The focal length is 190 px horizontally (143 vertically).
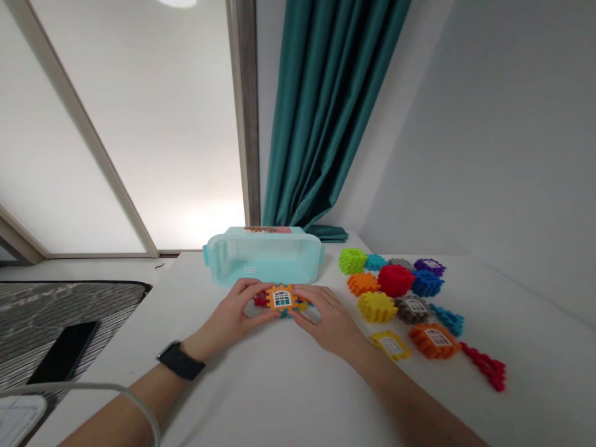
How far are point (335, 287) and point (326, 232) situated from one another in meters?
0.69

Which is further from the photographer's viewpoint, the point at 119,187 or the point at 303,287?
the point at 119,187

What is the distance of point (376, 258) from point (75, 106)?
1.40 m

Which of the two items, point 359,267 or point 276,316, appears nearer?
point 276,316

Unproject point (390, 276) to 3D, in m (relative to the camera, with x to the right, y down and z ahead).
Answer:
(0.198, 0.153, 0.447)

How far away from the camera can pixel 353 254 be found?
0.52 meters

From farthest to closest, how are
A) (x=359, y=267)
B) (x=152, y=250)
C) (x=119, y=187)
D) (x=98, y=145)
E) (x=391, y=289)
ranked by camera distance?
1. (x=152, y=250)
2. (x=119, y=187)
3. (x=98, y=145)
4. (x=359, y=267)
5. (x=391, y=289)

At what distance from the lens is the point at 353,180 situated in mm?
1201

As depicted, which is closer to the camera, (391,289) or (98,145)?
(391,289)

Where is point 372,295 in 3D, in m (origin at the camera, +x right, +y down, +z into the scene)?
(0.147, 0.193, 0.410)

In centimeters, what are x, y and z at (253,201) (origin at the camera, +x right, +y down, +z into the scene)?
(-25.8, -16.7, 109.5)

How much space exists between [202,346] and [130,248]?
5.410ft

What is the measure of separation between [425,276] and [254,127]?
950 millimetres

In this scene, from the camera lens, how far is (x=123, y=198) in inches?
41.79

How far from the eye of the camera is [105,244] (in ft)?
4.60

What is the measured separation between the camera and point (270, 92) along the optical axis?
793 millimetres

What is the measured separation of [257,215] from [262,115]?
66.4cm

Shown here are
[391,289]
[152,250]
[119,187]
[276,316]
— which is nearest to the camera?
[276,316]

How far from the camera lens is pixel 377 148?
3.470 ft

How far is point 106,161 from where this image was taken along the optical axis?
895 millimetres

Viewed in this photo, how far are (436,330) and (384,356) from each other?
0.468 ft

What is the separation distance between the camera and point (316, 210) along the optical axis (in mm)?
1081

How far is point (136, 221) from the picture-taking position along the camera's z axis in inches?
46.80
